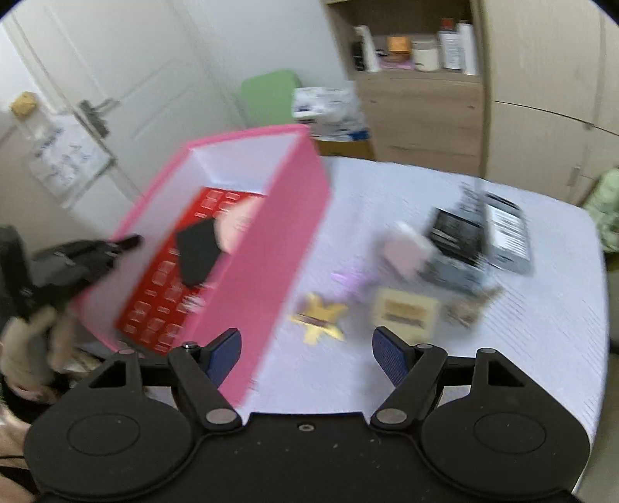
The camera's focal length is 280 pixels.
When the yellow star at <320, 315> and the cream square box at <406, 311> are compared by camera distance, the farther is the yellow star.
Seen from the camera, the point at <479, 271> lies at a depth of 0.23 m.
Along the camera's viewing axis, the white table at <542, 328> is 0.19 m out.
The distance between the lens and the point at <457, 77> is 0.68 m.
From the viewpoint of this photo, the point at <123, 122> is 0.97 m away.
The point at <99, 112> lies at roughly 0.85 m from the camera.
